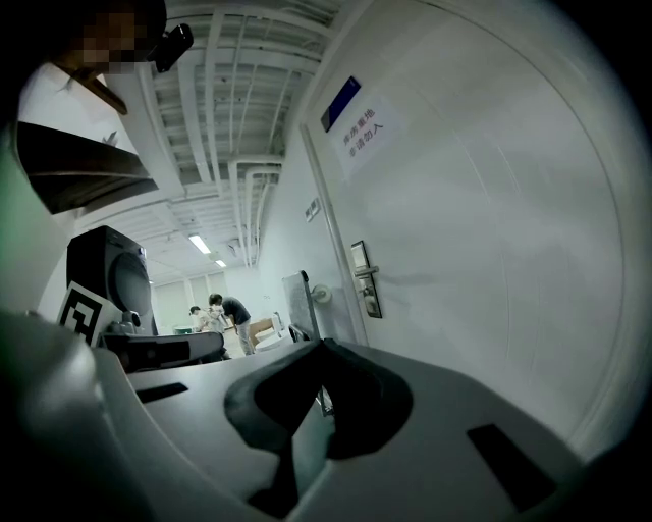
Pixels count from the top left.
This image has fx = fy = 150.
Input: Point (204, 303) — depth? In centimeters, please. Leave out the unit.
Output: 505.7
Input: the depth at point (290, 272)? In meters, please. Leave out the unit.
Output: 1.688
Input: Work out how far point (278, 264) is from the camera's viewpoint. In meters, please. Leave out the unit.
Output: 2.165
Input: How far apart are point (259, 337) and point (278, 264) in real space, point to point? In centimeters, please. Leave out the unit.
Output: 166.1
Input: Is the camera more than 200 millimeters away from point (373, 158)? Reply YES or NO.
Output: YES.
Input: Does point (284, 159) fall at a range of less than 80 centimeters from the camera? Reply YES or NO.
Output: NO.
